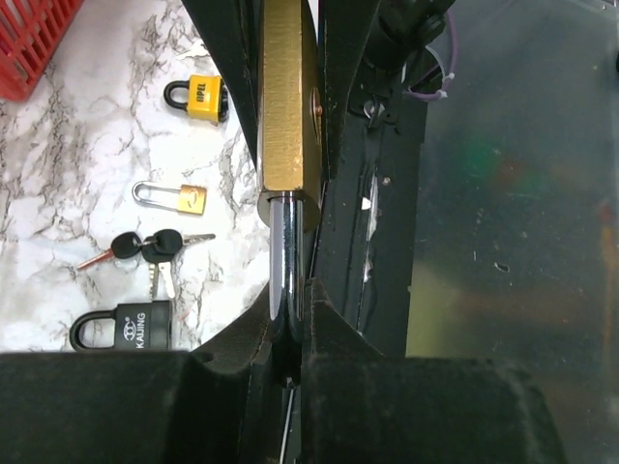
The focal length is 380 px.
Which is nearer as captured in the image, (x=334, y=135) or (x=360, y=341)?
(x=360, y=341)

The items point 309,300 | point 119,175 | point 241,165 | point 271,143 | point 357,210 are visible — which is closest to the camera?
point 271,143

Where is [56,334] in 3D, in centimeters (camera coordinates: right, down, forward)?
(-23.9, 9.2, 35.0)

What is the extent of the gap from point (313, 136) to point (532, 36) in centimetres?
72.3

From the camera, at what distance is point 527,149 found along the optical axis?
1.872 feet

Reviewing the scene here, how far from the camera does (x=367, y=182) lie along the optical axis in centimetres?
48.1

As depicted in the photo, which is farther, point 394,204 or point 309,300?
point 394,204

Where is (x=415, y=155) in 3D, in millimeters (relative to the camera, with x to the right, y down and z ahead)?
(139, -110, 509)

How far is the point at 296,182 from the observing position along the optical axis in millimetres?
82

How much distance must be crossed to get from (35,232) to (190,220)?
145 millimetres

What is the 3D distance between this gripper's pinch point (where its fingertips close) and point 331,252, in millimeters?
300

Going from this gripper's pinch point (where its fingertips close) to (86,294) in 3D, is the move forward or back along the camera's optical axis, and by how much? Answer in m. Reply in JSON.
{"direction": "forward", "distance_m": 0.216}

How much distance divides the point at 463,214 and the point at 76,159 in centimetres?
46.8

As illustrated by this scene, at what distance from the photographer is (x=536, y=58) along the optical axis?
62.2 cm

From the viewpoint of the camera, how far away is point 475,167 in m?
0.534

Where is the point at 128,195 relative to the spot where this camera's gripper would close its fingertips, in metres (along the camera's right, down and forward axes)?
(-0.187, -0.062, 0.247)

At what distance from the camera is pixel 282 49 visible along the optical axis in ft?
0.277

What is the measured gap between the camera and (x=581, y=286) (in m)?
0.542

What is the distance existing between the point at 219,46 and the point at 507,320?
50.9 centimetres

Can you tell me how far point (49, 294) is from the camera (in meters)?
0.356

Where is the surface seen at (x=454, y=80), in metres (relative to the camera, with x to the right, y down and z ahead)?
(0.211, -0.232, 0.559)

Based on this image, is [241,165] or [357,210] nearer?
[241,165]

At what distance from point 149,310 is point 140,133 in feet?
0.641

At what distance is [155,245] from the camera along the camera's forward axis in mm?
375

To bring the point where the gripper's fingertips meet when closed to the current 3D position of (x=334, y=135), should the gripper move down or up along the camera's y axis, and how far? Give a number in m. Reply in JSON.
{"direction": "up", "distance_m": 0.052}

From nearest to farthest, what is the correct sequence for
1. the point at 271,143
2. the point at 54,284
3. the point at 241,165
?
the point at 271,143
the point at 54,284
the point at 241,165

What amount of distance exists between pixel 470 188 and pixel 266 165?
1.641 ft
